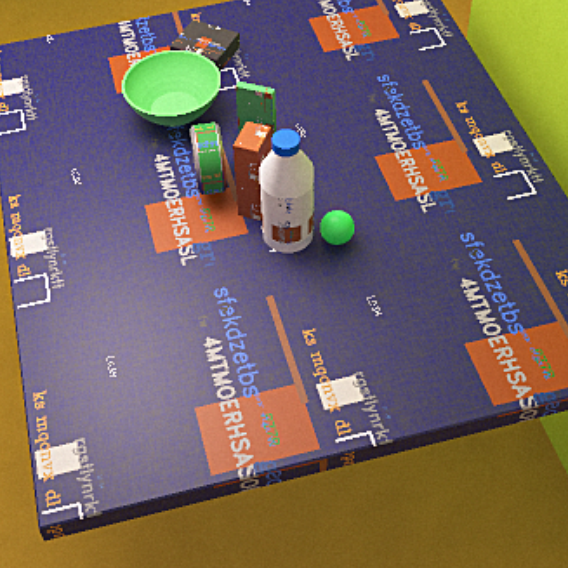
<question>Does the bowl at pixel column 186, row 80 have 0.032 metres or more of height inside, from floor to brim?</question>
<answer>yes</answer>
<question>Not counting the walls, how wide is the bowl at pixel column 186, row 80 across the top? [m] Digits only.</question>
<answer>0.122</answer>
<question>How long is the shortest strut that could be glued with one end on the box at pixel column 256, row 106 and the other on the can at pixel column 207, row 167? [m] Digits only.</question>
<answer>0.045</answer>
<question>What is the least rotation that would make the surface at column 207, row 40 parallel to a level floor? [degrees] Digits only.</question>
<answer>0</answer>
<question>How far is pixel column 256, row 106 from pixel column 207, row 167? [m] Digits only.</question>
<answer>0.122</answer>
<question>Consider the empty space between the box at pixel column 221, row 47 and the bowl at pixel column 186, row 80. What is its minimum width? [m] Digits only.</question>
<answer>0.035</answer>
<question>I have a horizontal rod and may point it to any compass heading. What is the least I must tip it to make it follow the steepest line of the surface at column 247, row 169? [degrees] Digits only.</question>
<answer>90</answer>
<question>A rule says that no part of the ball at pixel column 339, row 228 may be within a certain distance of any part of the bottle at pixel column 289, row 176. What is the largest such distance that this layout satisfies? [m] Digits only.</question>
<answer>0.008</answer>
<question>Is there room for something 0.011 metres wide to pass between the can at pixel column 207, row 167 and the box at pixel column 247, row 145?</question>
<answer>yes</answer>
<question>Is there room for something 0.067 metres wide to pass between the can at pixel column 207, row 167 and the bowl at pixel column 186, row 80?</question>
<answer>no</answer>
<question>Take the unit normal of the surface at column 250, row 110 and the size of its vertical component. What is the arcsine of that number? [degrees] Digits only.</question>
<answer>0</answer>
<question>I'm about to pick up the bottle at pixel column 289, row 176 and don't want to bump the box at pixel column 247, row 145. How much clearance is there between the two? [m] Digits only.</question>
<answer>0.007</answer>
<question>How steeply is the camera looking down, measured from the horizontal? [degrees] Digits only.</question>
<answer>52</answer>
